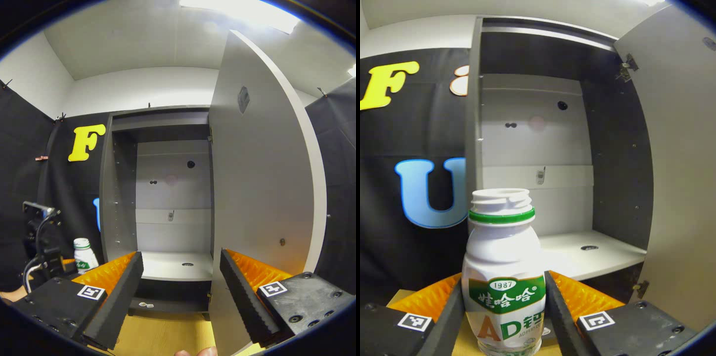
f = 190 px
front-most of the cabinet shelf near (582, 253), the spot at (518, 216) = the spot at (518, 216)
the bottle near (504, 277) distance from lens = 3.3 inches
distance from camera to the spot at (453, 240) = 23.4 inches
line length the cabinet shelf near (582, 253) to the spot at (612, 145) = 12.7 inches
